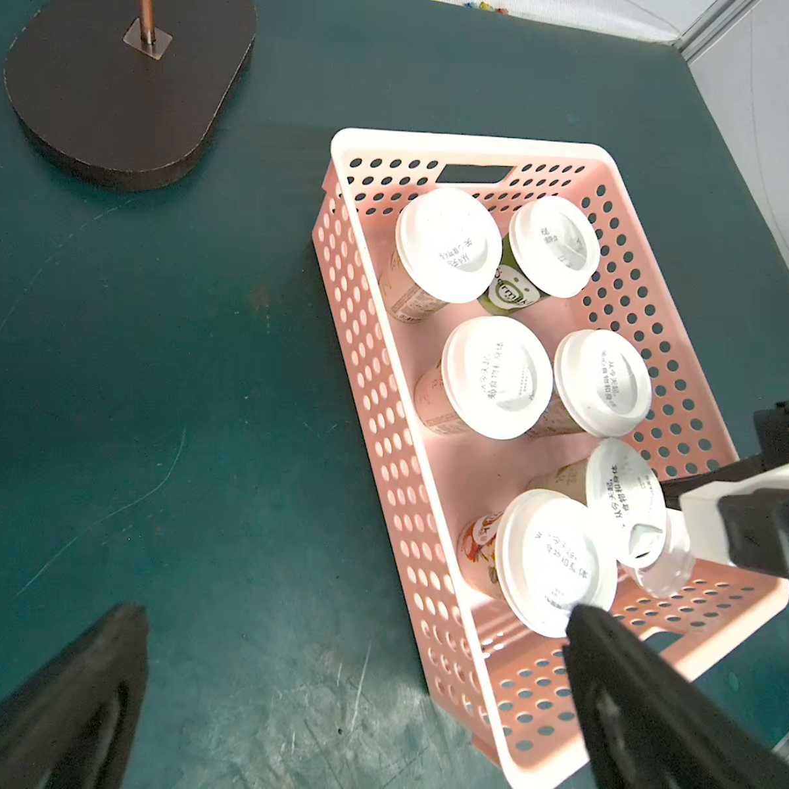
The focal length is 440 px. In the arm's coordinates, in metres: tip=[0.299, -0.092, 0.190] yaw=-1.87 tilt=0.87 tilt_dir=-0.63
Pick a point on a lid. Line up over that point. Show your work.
Lid: at (556, 250)
Spot straight below the gripper: (245, 579)
Offset right in the picture ≈ 0.191 m
Offset up in the picture ≈ 0.204 m
Picture right, in the arm's axes = (cos(yaw), sin(yaw)) = (cos(-1.87), sin(-1.87)) = (-0.295, -0.956)
Picture up, in the arm's axes = (-sin(yaw), cos(yaw)) = (0.956, -0.295)
Move = offset right * picture right + offset up * picture up = 0.191 * (-0.295, -0.956) + 0.204 * (0.956, -0.295) = (0.139, -0.243) m
New position = tip + move = (0.299, -0.092) + (0.139, -0.243) = (0.438, -0.335) m
Distance to move = sqrt(0.139^2 + (-0.243)^2) = 0.280 m
Lined up before moving (within 0.02 m)? 0.280 >= 0.02, so no
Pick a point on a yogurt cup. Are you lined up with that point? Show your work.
Yogurt cup: at (486, 390)
Spot straight below the gripper: (245, 579)
Offset right in the picture ≈ 0.120 m
Offset up in the picture ≈ 0.099 m
Picture right, in the arm's axes = (cos(yaw), sin(yaw)) = (cos(-1.87), sin(-1.87)) = (-0.295, -0.956)
Picture up, in the arm's axes = (-sin(yaw), cos(yaw)) = (0.956, -0.295)
Move = offset right * picture right + offset up * picture up = 0.120 * (-0.295, -0.956) + 0.099 * (0.956, -0.295) = (0.059, -0.144) m
New position = tip + move = (0.299, -0.092) + (0.059, -0.144) = (0.358, -0.236) m
Distance to move = sqrt(0.059^2 + (-0.144)^2) = 0.156 m
Lined up (within 0.02 m)? 0.156 >= 0.02, so no
